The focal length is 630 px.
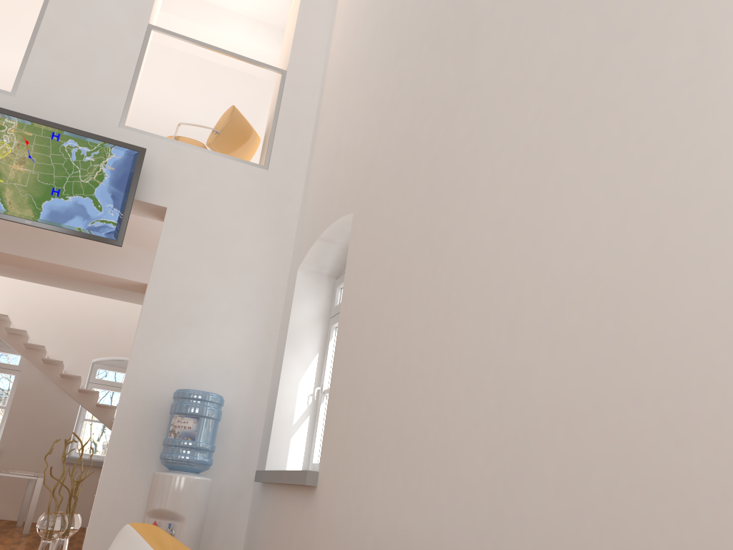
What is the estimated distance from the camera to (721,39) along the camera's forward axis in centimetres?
152

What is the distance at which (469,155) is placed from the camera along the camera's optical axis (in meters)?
2.69

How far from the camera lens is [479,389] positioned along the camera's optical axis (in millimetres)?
2179

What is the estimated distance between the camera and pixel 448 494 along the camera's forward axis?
7.25 ft

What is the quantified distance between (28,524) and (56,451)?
216 cm

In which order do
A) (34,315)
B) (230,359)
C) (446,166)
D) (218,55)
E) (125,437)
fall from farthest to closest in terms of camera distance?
1. (34,315)
2. (218,55)
3. (230,359)
4. (125,437)
5. (446,166)

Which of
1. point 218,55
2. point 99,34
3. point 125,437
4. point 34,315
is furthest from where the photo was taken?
point 34,315

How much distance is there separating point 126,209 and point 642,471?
4520mm

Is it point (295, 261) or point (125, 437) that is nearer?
point (125, 437)

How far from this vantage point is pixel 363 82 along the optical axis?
4.68 meters

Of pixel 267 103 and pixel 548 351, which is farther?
pixel 267 103

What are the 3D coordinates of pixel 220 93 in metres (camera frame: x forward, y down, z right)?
(5.83, -1.67, -1.35)

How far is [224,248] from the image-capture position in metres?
5.42

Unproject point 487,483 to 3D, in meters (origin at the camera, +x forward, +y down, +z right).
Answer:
(2.01, 0.66, 0.38)

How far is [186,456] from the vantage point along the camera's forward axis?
4.44m

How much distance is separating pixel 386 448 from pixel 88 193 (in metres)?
3.44

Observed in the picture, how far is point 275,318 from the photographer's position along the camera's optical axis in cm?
542

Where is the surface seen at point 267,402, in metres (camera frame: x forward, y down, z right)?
(5.20, 1.04, -0.81)

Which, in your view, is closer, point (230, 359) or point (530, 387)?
point (530, 387)

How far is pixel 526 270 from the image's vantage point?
6.82ft

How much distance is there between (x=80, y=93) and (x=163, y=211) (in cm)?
119

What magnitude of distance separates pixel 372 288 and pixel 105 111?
129 inches

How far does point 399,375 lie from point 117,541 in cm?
142
